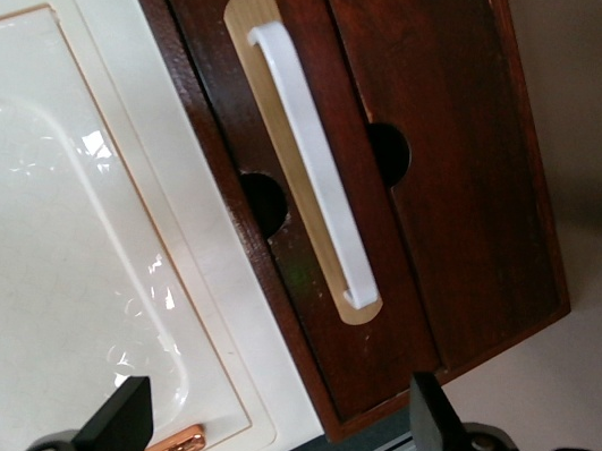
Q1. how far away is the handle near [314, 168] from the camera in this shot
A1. 22.7 cm

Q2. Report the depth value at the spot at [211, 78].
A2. 23.8 cm

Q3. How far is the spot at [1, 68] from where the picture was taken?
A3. 21.5 cm

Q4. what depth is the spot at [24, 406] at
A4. 25.3 cm

